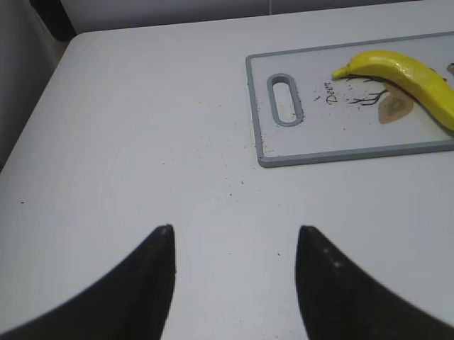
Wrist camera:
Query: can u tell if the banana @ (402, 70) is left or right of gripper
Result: Right.
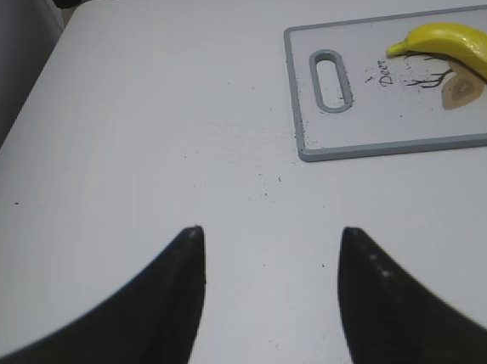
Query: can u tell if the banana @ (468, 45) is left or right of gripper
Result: Right.
